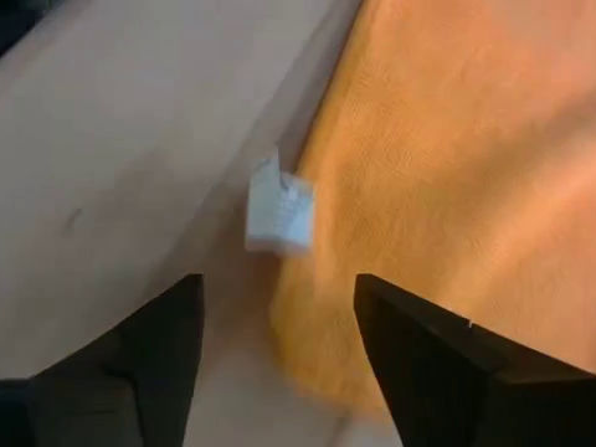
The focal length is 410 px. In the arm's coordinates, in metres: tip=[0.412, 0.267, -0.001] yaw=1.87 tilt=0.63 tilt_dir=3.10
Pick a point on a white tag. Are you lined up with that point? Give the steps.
White tag: at (279, 217)
Where the gripper would land, going straight down: (280, 294)
Offset right in the picture ≈ -0.005 m
Offset up in the picture ≈ 0.019 m
Picture right, in the arm's axes = (cos(yaw), sin(yaw)) = (cos(1.87), sin(1.87)) = (-0.295, 0.956)
Picture up, in the arm's axes = (-sin(yaw), cos(yaw)) = (-0.956, -0.295)
Move = offset right · picture right + offset up · picture up = -0.005 · (-0.295, 0.956) + 0.019 · (-0.956, -0.295) = (-0.017, -0.010) m
Goal = tip + move = (0.412, 0.267) + (-0.017, -0.010) = (0.395, 0.257) m
Distance to move = √((-0.017)² + (-0.010)²) = 0.01972 m
Lined up (within 0.02 m)? 0.01972 < 0.02, so yes
